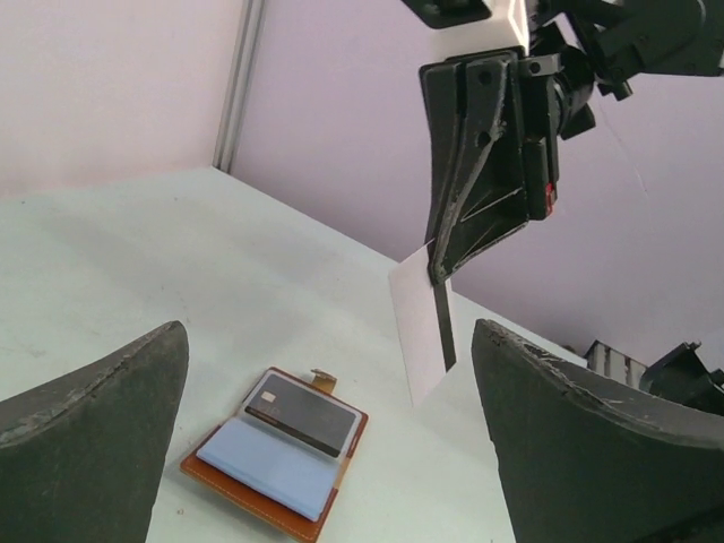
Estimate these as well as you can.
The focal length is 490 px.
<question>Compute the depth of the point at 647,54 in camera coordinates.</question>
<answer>approx. 0.306 metres</answer>
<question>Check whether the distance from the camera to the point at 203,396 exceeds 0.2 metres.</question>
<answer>yes</answer>
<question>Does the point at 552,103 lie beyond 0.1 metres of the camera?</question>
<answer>yes</answer>
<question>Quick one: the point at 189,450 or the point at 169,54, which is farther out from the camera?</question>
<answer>the point at 169,54</answer>
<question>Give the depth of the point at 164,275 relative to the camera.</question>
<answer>approx. 0.544 metres</answer>
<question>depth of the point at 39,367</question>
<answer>approx. 0.377 metres</answer>
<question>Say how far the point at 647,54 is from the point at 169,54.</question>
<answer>approx. 0.645 metres</answer>
